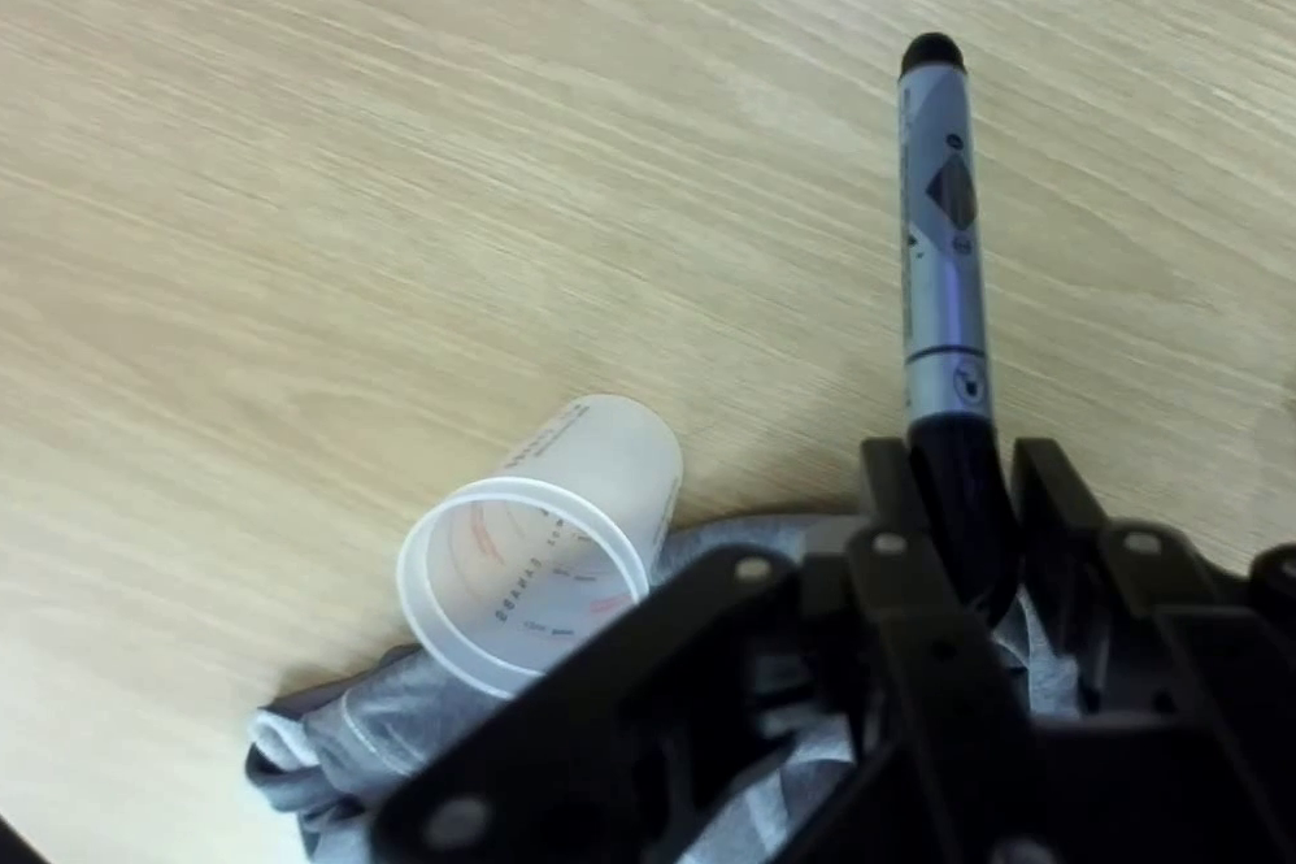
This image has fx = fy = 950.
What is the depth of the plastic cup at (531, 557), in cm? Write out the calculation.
Real size: about 13.0 cm
Edge pixels: (421, 642), (678, 444)
Size in pixels = sqrt((678 - 421)^2 + (642 - 444)^2) = 324 px
Depth = focal length * real size / size in pixels = 950 * 13.0 / 324 = 38.1 cm
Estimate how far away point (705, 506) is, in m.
0.447
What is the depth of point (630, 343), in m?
0.417
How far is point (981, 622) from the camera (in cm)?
10.2
